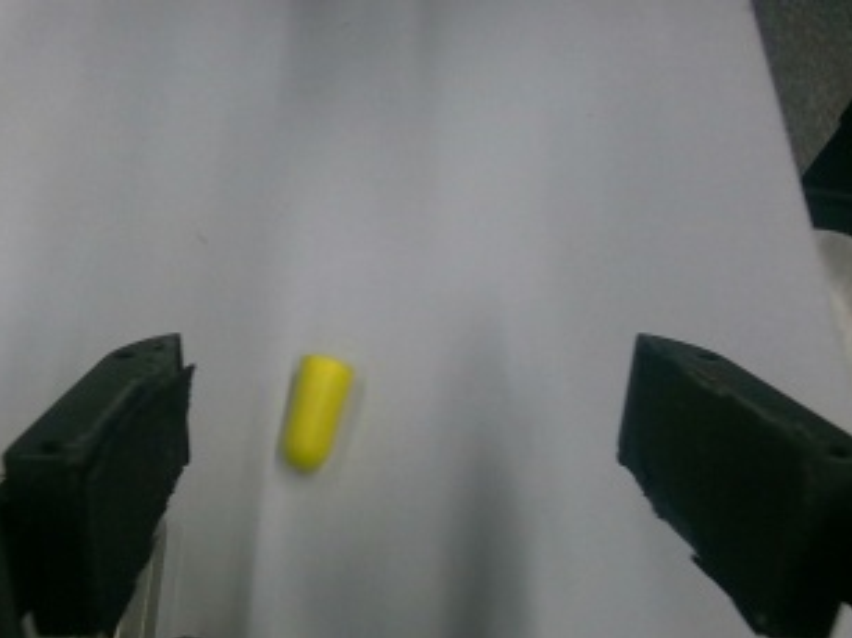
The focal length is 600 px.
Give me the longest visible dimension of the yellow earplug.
2.4 centimeters
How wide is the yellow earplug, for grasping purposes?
1.1 centimeters
